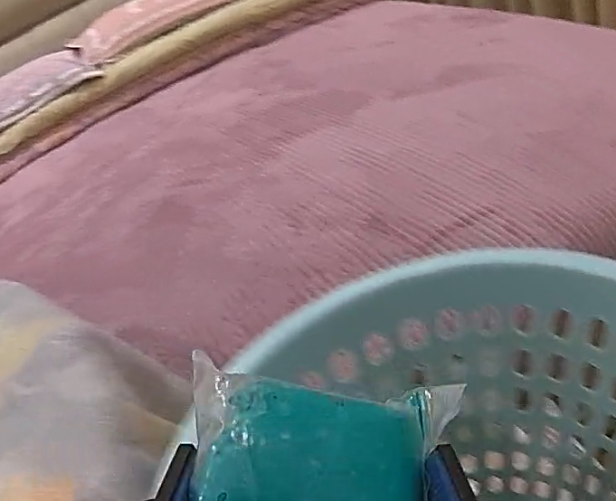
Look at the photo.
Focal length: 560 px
The camera is separated from pixel x=198, y=84 by 57.1 inches.
The camera is separated from pixel x=257, y=326 by 22.0 inches.
The camera is separated from pixel x=178, y=69 by 61.1 inches.
